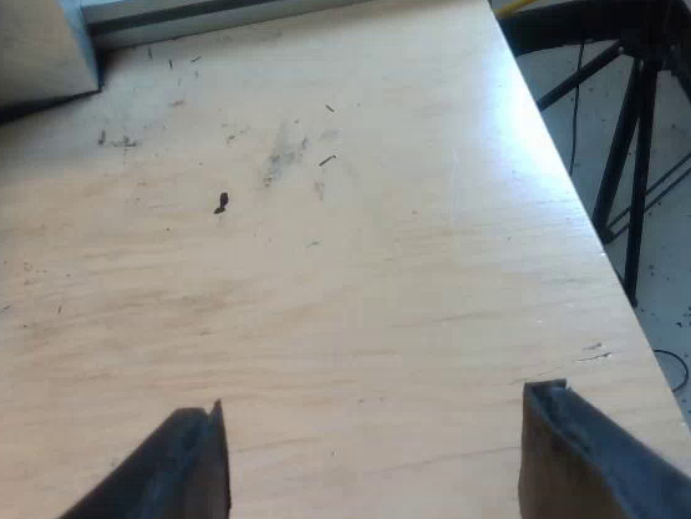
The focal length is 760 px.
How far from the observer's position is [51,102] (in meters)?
0.429

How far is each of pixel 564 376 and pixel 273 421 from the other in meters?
0.117

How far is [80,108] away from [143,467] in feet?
1.212

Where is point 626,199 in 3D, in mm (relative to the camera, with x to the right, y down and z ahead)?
(454, -96, 1233)

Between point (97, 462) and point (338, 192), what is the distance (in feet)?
0.534

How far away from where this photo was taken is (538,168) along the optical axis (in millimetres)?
368

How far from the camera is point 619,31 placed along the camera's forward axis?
63.05 inches

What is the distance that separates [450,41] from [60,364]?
0.265 meters

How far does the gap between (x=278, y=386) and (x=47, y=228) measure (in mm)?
149

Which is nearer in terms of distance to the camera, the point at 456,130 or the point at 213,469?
the point at 213,469

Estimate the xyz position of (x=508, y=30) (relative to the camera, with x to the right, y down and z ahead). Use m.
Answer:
(0.328, -0.460, 1.548)

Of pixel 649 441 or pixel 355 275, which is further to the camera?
pixel 355 275

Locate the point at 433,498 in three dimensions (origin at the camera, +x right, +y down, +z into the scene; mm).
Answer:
(32, 87, 275)

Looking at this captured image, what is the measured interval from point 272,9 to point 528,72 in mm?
1210

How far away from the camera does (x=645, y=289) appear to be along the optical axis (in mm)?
1245

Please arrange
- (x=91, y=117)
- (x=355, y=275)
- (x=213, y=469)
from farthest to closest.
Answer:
1. (x=91, y=117)
2. (x=355, y=275)
3. (x=213, y=469)

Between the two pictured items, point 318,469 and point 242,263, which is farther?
point 242,263

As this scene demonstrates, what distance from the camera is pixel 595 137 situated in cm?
143.5

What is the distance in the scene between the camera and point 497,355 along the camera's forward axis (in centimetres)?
30.8

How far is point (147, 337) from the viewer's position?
330 mm

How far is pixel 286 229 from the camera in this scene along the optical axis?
0.359m

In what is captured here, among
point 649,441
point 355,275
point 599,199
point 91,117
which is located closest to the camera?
point 649,441

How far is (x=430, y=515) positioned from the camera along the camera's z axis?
0.891 feet
